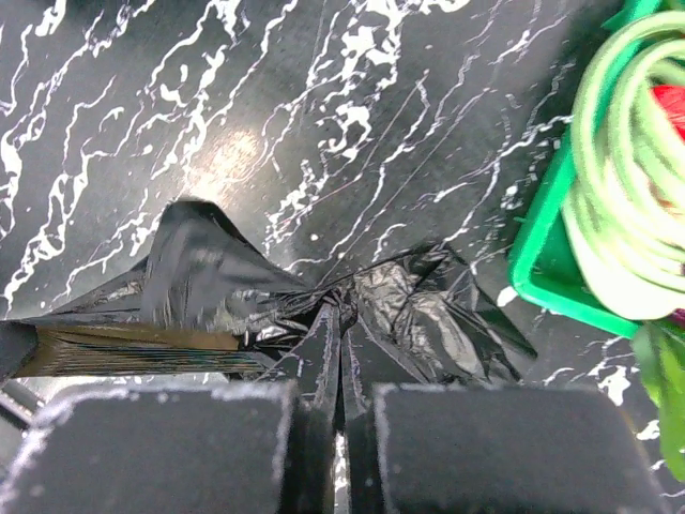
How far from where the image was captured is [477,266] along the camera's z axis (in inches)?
13.62

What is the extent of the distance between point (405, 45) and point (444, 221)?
0.454 feet

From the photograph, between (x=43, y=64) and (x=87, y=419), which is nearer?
(x=87, y=419)

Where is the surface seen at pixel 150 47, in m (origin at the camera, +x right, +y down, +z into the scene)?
(-0.156, -0.170, 0.330)

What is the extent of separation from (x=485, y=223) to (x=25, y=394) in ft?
1.464

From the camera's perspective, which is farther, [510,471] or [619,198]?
[619,198]

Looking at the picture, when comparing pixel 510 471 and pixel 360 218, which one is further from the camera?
pixel 360 218

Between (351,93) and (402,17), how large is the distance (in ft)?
0.219

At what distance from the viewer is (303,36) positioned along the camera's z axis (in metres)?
0.321

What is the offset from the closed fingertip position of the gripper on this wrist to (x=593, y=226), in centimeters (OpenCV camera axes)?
(15.9, -4.2, 11.5)

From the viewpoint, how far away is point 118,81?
0.336 meters

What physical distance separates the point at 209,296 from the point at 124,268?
10.51 inches

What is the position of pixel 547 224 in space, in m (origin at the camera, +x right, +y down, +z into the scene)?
(0.133, -0.025, 0.276)

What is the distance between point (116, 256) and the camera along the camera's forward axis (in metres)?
0.364

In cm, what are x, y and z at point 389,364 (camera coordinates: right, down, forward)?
(0.9, 2.2, 9.1)

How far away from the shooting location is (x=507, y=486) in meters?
0.030

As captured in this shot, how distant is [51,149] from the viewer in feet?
1.149

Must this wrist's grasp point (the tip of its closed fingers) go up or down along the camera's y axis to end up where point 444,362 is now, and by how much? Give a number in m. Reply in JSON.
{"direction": "down", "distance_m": 0.066}

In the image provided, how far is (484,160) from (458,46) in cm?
8.7

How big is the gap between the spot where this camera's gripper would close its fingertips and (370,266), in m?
0.204

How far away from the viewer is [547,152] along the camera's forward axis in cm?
32.6

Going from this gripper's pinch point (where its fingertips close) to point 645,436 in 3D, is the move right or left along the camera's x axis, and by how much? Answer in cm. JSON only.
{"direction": "right", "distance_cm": 2.5}

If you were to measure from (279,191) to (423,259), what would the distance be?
0.427 ft

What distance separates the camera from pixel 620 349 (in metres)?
0.352

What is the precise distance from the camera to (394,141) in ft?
1.088

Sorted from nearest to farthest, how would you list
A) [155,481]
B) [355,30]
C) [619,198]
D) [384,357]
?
[155,481]
[384,357]
[619,198]
[355,30]

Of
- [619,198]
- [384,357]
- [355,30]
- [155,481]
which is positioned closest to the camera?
[155,481]
